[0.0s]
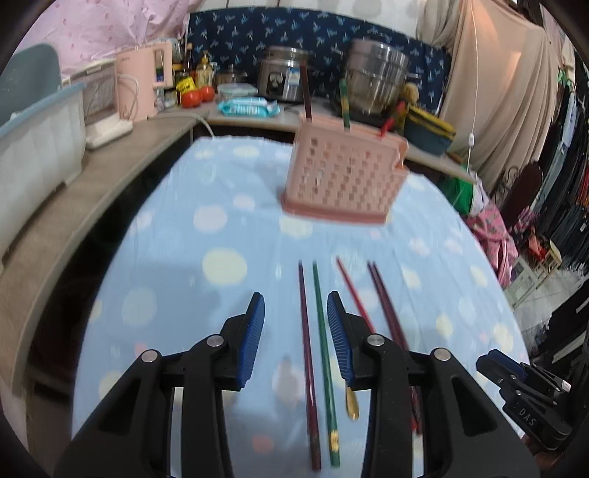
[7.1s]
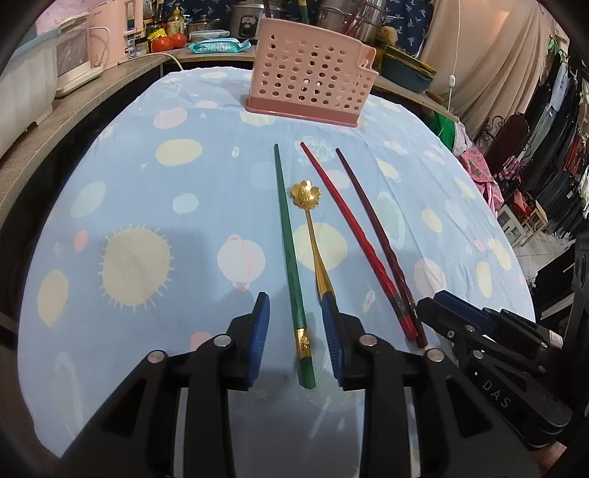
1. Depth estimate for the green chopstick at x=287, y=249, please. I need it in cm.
17.2 centimeters
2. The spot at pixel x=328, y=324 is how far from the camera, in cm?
10.3 centimeters
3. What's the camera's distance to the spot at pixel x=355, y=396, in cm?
11.9 centimeters
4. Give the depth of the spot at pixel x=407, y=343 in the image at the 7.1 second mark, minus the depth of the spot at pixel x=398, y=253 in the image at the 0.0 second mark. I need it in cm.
-18.2 centimeters
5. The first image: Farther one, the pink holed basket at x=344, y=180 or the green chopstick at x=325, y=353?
the pink holed basket
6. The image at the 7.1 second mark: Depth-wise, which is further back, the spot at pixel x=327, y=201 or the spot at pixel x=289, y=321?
the spot at pixel x=327, y=201
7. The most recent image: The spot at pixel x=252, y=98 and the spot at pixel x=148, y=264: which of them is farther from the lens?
the spot at pixel x=252, y=98
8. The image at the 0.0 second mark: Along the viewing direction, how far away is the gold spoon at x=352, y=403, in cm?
17.0 centimeters
